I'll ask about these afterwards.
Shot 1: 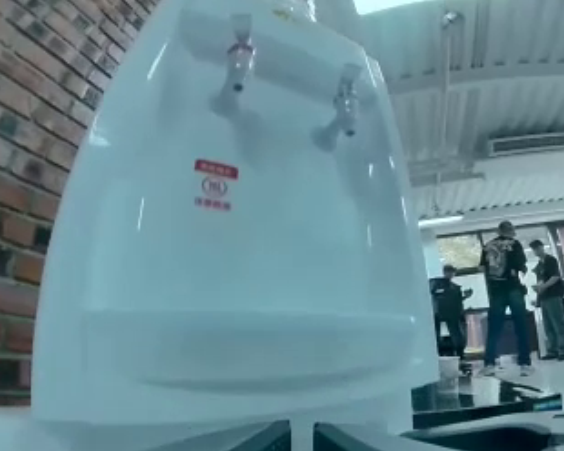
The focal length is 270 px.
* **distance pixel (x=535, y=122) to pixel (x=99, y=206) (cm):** 398.8
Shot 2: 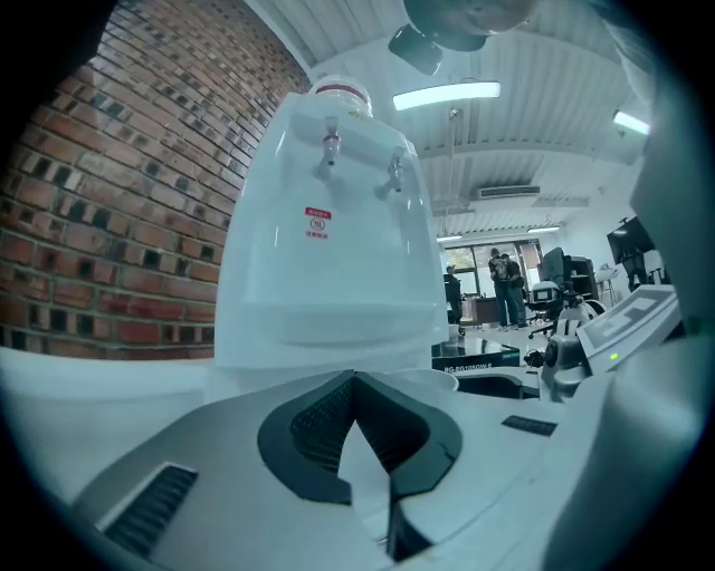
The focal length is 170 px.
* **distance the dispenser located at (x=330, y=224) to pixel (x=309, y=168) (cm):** 8.9
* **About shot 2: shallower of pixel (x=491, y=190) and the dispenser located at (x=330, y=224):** dispenser located at (x=330, y=224)
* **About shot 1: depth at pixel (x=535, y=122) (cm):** 243.5
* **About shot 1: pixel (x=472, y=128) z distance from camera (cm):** 270.6
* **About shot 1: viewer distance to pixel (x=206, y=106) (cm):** 24.5
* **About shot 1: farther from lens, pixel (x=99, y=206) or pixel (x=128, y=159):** pixel (x=128, y=159)
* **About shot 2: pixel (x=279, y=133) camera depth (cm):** 17.7
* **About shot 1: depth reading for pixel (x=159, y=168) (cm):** 19.4
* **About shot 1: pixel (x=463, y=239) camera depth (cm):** 363.7
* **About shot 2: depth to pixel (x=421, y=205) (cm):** 28.3
